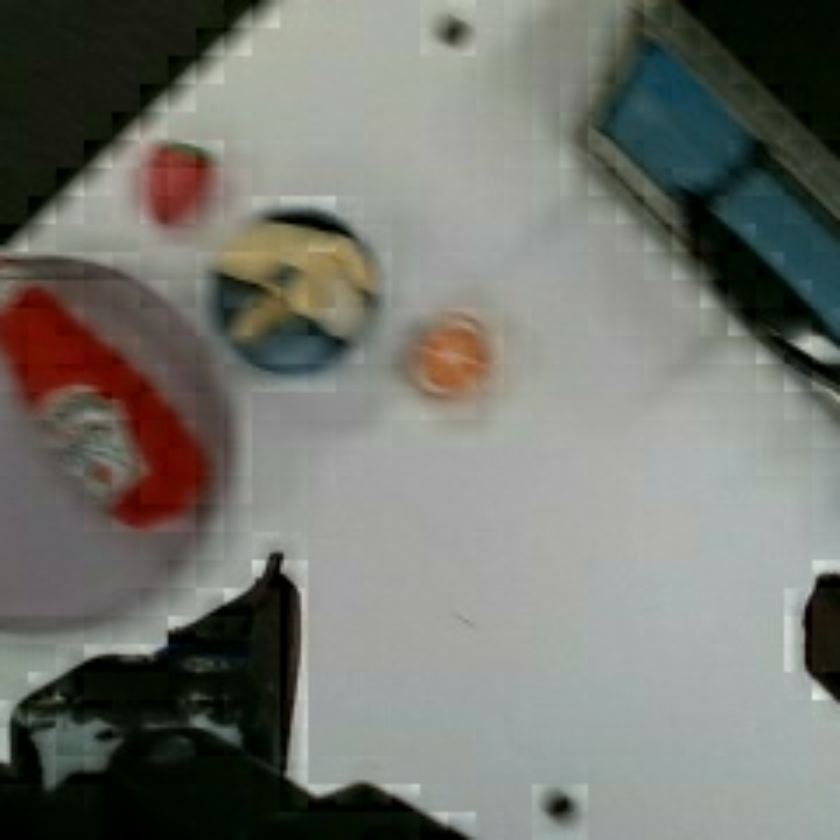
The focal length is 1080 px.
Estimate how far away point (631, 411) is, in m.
0.651
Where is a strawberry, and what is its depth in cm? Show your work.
Location: (180, 166)
Opposite edges: (178, 145), (178, 222)
Size in the image = 222 - 145 = 77 px
Physical size ≈ 4.5 cm
Distance from the camera = focal length * physical size / size in the image = 1080 * 4.5 / 77 = 63.1 cm
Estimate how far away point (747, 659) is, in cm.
65.6
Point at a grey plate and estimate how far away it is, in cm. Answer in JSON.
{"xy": [8, 551], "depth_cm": 66.7}
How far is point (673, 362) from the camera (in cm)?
65.2
